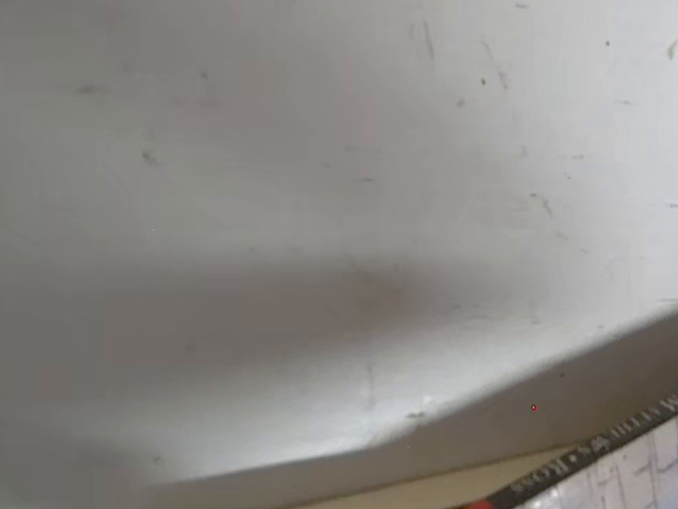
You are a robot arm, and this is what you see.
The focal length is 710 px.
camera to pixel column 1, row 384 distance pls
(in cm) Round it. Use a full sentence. The scene depth at pixel column 1, row 384 is 11 centimeters.
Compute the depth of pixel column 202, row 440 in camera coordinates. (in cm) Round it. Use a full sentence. Measured from the camera, pixel column 202, row 440 is 11 centimeters away.
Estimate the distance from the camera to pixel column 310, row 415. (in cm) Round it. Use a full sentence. The range from the camera to pixel column 310, row 415 is 12 centimeters.
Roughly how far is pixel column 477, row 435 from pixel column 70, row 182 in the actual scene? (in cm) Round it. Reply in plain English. Straight-line distance, pixel column 477, row 435 to pixel column 70, row 182: 7 centimeters.
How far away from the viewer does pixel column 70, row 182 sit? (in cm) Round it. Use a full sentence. The estimated depth of pixel column 70, row 182 from the camera is 10 centimeters.
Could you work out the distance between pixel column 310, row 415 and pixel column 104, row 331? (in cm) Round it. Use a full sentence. Taking depth into account, pixel column 310, row 415 and pixel column 104, row 331 are 3 centimeters apart.
